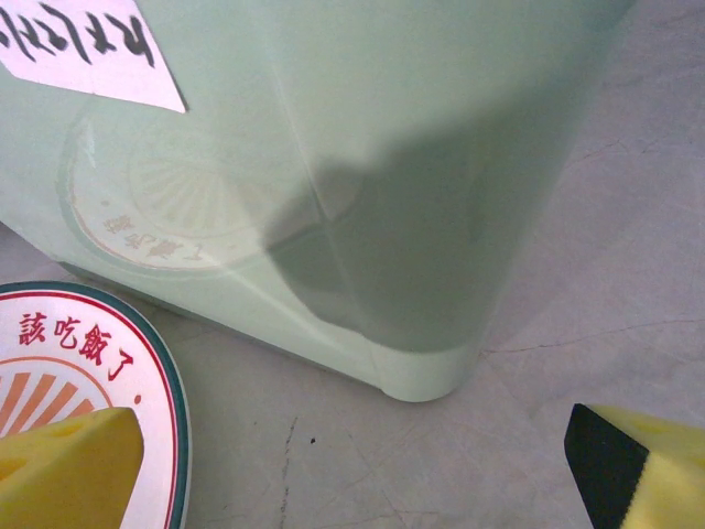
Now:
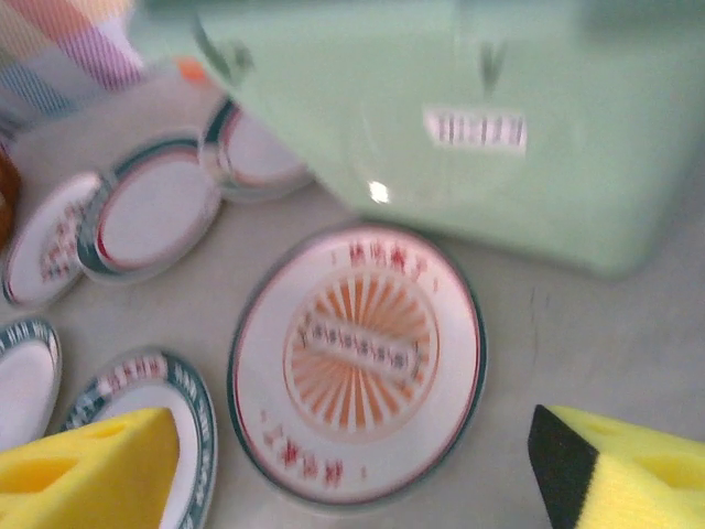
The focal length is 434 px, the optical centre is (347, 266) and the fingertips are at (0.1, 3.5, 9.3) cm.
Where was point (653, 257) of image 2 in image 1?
[471, 377]
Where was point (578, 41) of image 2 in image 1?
out of view
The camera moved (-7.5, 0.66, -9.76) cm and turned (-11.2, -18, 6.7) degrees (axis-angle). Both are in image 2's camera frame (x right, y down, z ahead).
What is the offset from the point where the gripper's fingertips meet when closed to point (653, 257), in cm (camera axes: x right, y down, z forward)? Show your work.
In image 1: (471, 377)
Lens distortion: small, but there's too little parallax to triangulate reliably
Estimated depth ≈ 23.3 cm
Right of the camera ≈ 16.7 cm
Down from the camera ≈ -0.5 cm
From the fingertips = (right, down, depth) - fingertips = (16.7, -0.5, 23.3) - (0.1, 3.5, 9.3) = (16.6, -4.0, 14.0) cm
If I closed now, would that point be between the fingertips? no
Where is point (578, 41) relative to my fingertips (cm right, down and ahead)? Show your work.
In image 1: out of view, so can't triangulate
Estimated depth ≈ 9.7 cm
Right of the camera = (x - centre x) · depth / focal length = (578 - 347) · 9.7 / 434 = 5.2 cm
Down from the camera = (y - centre y) · depth / focal length = (41 - 266) · 9.7 / 434 = -5.0 cm
From the fingertips = (right, down, depth) - fingertips = (5.2, -5.0, 9.7) - (0.1, 3.5, 9.3) = (5.1, -8.5, 0.4) cm
If I closed now, would that point be between the fingertips? no
